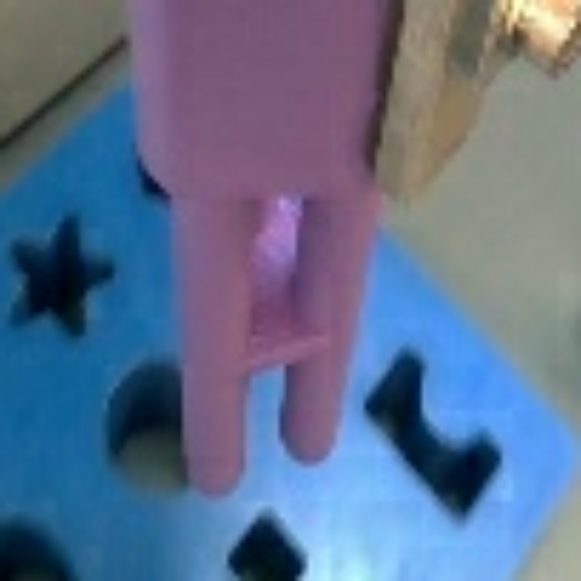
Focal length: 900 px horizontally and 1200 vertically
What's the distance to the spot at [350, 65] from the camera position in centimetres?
14.1
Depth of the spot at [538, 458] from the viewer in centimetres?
37.1
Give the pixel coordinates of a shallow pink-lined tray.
Not in frame.
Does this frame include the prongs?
Yes.
